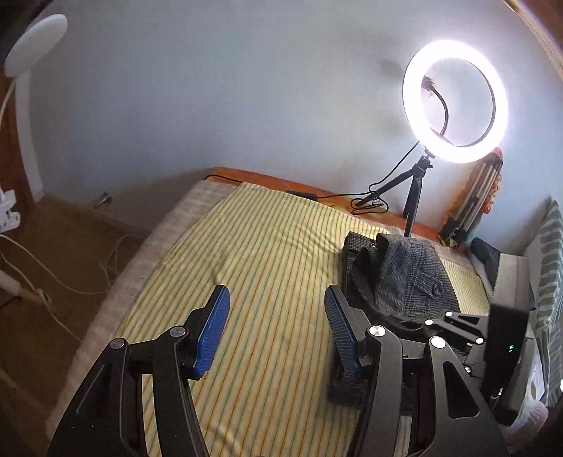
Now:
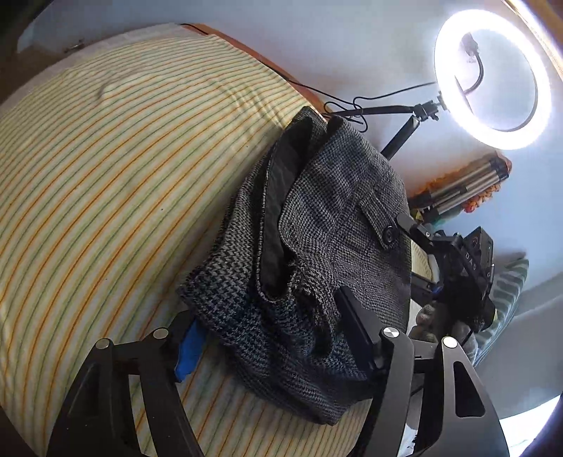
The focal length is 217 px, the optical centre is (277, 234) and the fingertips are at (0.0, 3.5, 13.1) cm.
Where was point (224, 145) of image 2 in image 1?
[317, 289]
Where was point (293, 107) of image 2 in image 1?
[335, 225]
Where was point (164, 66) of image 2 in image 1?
[239, 239]
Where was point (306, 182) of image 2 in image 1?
[380, 290]
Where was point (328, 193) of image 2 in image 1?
[394, 289]
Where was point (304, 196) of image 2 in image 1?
[383, 298]
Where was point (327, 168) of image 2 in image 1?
[388, 275]
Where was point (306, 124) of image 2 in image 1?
[363, 252]
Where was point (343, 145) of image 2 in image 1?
[392, 255]
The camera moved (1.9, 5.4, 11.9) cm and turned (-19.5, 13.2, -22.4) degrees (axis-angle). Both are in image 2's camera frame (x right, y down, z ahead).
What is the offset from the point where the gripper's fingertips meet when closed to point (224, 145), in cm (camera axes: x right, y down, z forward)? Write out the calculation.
Match in image 1: (317, 289)
Lens distortion: too large to triangulate
Depth by eye ~ 16.5 cm
Right of the camera ~ -4.4 cm
Down from the camera ~ -7.3 cm
Offset = (right, down, depth) - fingertips = (-4.4, -7.3, 16.5) - (0.0, 3.5, 13.1) = (-4.4, -10.8, 3.4) cm
Would the fingertips close on that exact spot? no
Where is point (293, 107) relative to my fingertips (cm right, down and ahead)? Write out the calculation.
Match in image 1: (335, 225)
Lens distortion: too large to triangulate
Depth by eye ~ 26.1 cm
Right of the camera ~ 2.2 cm
Down from the camera ~ -17.5 cm
Offset = (right, down, depth) - fingertips = (2.2, -17.5, 26.1) - (0.0, 3.5, 13.1) = (2.2, -21.0, 13.0) cm
Would the fingertips close on that exact spot? no
